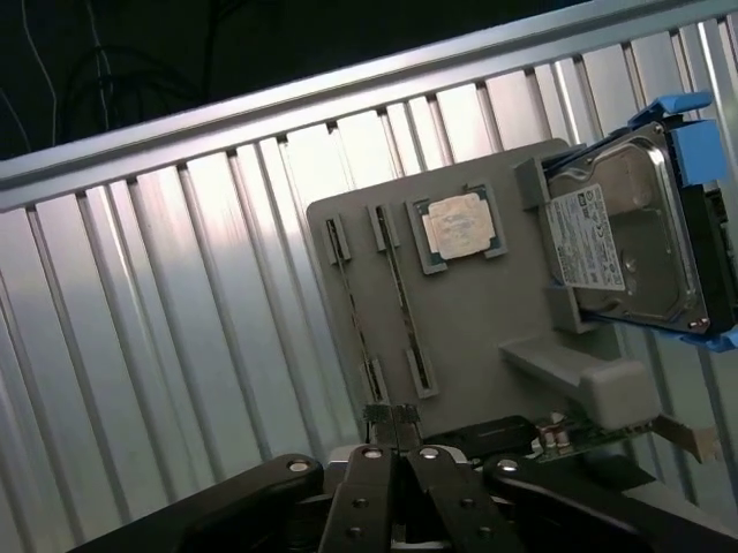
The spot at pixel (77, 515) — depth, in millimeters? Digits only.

350

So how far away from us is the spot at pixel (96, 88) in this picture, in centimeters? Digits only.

117.0

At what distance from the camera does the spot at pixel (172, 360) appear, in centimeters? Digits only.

34.8

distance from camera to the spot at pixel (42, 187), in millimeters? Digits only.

344

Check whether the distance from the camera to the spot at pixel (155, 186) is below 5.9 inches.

No

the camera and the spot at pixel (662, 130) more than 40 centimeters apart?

No

